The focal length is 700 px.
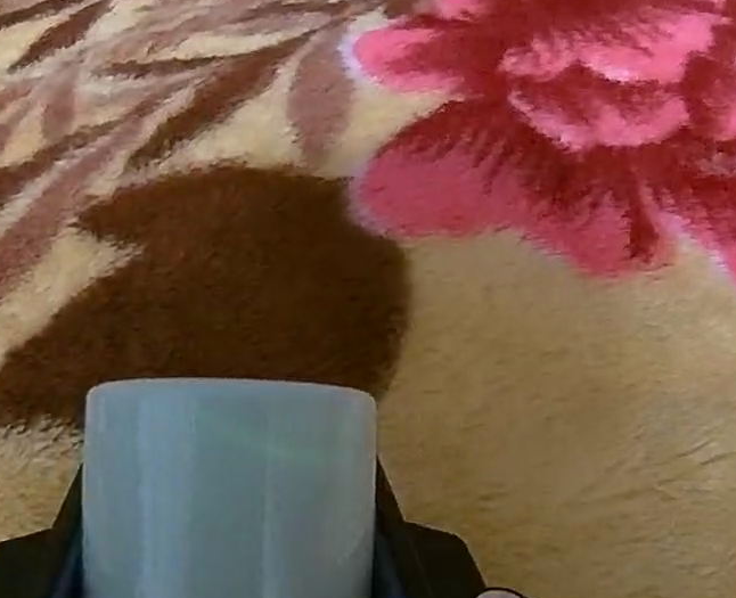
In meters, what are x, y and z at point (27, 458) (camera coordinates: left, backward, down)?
(0.074, -0.139, 0.036)

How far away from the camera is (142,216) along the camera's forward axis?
178 mm

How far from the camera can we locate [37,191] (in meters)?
0.185

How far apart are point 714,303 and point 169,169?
0.481ft

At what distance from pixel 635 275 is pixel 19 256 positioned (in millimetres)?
158

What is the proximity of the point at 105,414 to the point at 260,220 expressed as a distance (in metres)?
0.095

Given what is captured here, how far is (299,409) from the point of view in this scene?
0.087 metres

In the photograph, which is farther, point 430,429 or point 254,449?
point 430,429

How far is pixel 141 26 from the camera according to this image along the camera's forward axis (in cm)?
24.1

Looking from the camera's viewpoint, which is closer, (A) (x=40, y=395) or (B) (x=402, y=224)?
(A) (x=40, y=395)

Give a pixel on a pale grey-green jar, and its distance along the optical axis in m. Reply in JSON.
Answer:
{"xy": [223, 567], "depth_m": 0.080}

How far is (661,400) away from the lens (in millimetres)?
138

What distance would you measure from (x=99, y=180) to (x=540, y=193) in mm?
120

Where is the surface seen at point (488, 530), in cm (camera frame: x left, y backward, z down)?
(-2.4, -12.5, 4.2)

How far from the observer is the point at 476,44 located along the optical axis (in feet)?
0.690

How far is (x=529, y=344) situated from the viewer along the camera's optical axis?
14.9 centimetres

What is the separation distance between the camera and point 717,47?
8.03 inches

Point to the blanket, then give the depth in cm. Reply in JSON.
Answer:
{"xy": [621, 453], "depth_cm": 13.1}

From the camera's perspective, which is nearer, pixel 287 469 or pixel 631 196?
pixel 287 469
